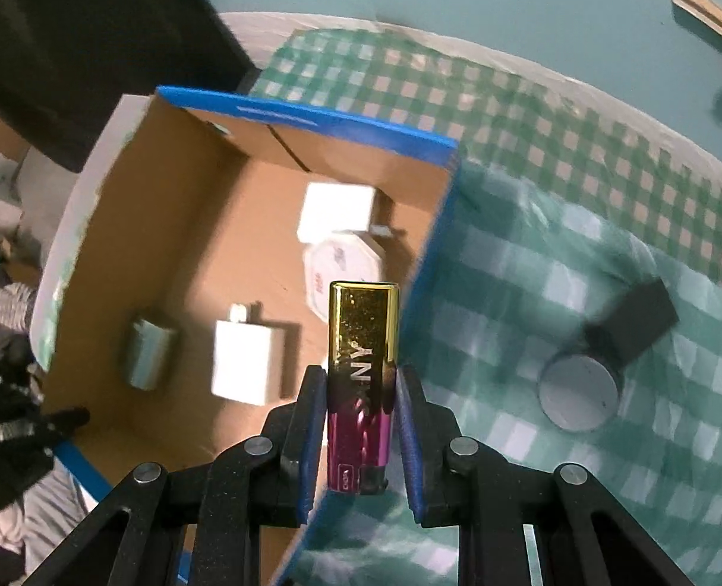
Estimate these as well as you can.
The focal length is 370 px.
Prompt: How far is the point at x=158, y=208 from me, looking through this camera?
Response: about 0.265 m

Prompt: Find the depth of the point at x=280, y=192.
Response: about 0.299 m

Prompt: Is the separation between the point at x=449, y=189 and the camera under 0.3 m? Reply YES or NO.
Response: YES

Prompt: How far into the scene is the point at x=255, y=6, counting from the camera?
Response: about 0.687 m

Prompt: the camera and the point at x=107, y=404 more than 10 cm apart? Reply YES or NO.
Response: YES

